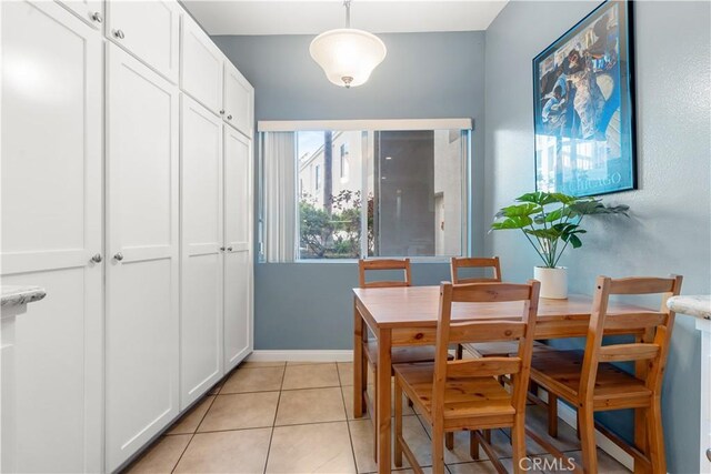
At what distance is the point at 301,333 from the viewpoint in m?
3.02

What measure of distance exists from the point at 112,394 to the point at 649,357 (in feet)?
7.30

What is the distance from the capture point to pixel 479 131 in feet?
10.0

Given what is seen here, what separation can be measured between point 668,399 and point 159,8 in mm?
3066

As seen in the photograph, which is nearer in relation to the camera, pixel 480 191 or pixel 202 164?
pixel 202 164

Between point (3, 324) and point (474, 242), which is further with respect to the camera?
point (474, 242)

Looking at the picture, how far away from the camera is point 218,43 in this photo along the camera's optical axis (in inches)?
120

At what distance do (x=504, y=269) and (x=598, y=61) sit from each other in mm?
1574

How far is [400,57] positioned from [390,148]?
82cm

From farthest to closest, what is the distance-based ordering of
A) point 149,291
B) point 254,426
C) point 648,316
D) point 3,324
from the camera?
point 254,426 > point 149,291 > point 648,316 > point 3,324

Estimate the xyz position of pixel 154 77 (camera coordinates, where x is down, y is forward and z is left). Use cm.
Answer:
(-82, 169, 102)

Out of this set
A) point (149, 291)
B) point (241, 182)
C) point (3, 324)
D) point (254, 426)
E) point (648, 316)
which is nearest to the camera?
point (3, 324)

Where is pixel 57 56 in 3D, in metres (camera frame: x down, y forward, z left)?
(-0.65, 1.19, 1.08)

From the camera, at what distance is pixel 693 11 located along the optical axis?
1.34 m

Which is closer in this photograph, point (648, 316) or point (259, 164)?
point (648, 316)

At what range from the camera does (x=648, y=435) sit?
1333 millimetres

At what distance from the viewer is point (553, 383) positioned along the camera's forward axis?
4.79 feet

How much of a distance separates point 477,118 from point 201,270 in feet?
8.70

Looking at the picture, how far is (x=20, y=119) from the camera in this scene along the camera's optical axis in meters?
1.08

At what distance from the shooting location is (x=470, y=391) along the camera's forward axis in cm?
137

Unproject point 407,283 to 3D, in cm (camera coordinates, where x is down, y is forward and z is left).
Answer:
(32, 225, -35)

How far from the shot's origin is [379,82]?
302 cm

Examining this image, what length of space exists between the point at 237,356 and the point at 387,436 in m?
1.66
